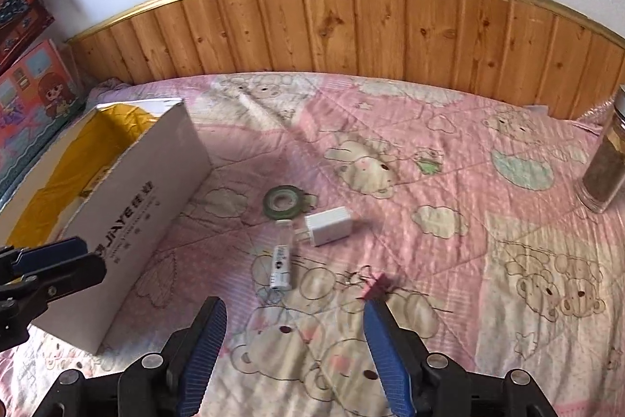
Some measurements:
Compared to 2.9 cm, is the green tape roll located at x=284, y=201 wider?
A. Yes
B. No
A.
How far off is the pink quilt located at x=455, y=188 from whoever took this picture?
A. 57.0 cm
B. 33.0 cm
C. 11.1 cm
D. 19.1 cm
B.
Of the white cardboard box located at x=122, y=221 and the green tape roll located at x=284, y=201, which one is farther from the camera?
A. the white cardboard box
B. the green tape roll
B.
